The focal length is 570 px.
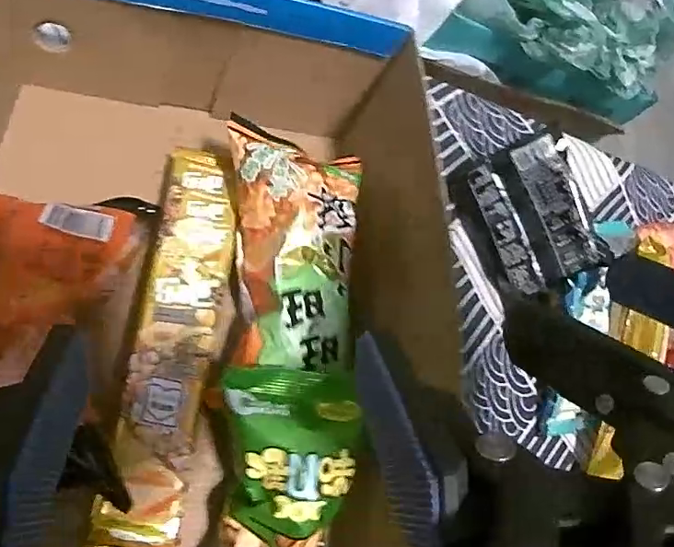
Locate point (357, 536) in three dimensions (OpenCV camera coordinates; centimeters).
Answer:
(1.5, 12.9, 25.8)

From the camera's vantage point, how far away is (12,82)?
0.903 ft

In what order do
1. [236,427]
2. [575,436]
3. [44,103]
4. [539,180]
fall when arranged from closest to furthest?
[236,427]
[44,103]
[539,180]
[575,436]

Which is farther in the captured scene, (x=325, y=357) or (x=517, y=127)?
(x=517, y=127)

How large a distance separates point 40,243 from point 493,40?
1.453ft

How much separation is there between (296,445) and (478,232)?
0.20 m

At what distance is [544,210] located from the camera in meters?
0.34

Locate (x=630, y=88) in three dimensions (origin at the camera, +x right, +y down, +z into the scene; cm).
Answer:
(32.5, -18.0, 52.7)

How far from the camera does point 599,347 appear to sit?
12.2cm

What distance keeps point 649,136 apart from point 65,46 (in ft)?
4.43

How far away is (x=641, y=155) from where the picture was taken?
1177 millimetres

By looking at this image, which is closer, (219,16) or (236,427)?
(236,427)

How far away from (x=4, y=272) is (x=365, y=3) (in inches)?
16.07

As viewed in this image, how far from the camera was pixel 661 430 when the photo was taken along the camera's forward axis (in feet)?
0.33

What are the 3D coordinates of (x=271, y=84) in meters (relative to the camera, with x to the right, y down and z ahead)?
(-0.036, -0.109, 0.313)

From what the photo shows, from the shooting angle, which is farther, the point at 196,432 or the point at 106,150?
the point at 106,150

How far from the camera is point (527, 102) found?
578 millimetres

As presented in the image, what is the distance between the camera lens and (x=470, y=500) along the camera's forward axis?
82mm

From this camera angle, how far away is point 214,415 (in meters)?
0.27

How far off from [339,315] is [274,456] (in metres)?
0.08

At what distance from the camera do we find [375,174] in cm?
31.1

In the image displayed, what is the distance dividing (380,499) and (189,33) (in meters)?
0.25

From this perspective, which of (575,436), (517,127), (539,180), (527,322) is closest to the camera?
(527,322)
